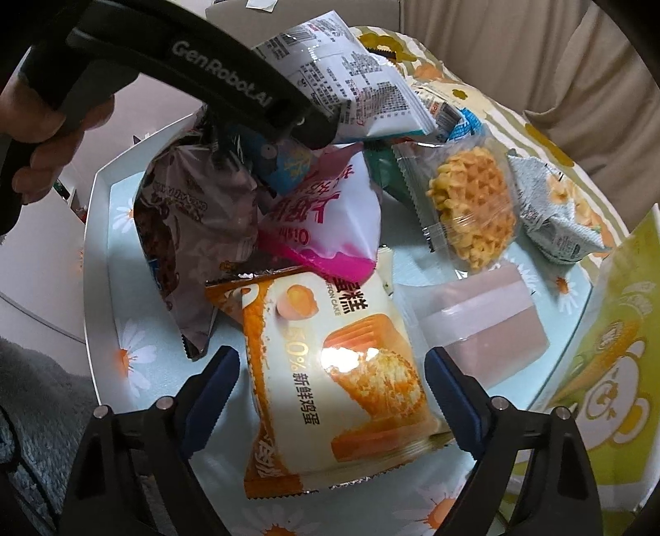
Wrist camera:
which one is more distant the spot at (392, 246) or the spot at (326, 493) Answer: The spot at (392, 246).
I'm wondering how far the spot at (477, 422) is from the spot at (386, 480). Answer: 3.5 inches.
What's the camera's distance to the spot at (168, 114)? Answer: 32.3 inches.
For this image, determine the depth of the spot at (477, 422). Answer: 2.3 inches.
